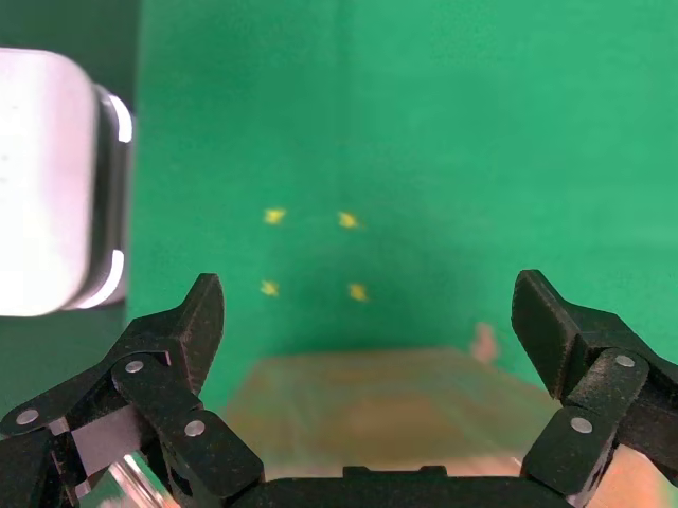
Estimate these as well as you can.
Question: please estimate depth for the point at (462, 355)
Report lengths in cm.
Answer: 42.6 centimetres.

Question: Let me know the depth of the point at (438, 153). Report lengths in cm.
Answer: 44.0 centimetres.

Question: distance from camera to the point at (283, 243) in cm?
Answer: 44.3 centimetres.

